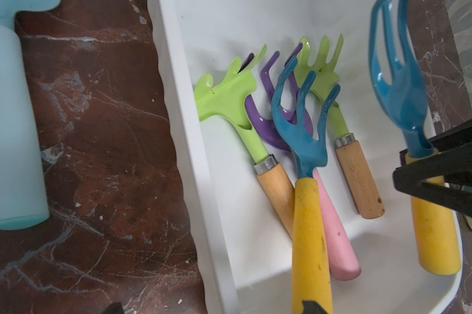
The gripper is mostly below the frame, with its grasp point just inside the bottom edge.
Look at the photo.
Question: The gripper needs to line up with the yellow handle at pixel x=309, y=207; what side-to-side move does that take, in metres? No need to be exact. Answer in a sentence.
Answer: Lining my fingers up with the yellow handle at pixel x=309, y=207 takes a sideways move of 0.07 m to the right.

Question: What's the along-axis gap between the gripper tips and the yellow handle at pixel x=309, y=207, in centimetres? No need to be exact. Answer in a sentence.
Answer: Looking down the gripper's axis, the fingertips are behind the yellow handle at pixel x=309, y=207 by 8 cm.

